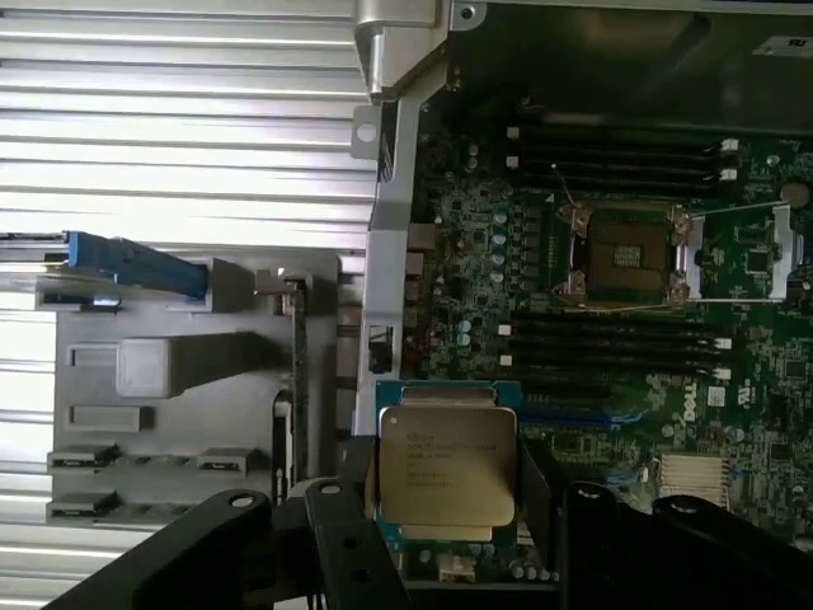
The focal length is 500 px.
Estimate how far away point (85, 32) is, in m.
0.397
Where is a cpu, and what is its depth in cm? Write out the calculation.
Position in the image: (447, 464)
Endpoints: (447, 541), (449, 383)
Apparent span = sqrt((449 - 447)^2 + (541 - 383)^2) = 158 px
Physical span: about 4.3 cm
Depth = focal length * physical span / apparent span = 500 * 4.3 / 158 = 13.6 cm
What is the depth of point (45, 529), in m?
0.384
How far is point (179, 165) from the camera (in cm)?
38.8
